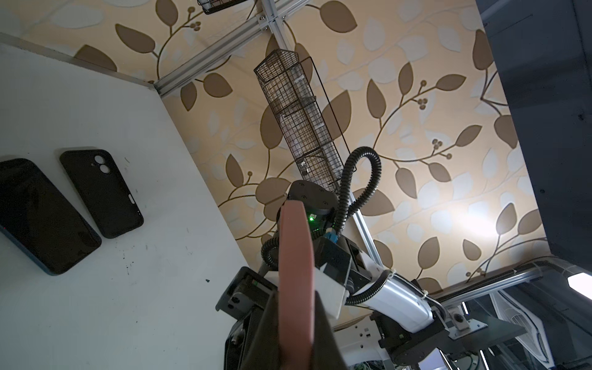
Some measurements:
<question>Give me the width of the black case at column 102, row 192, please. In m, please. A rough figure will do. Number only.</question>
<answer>0.08</answer>
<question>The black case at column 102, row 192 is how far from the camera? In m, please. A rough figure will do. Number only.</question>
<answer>0.36</answer>
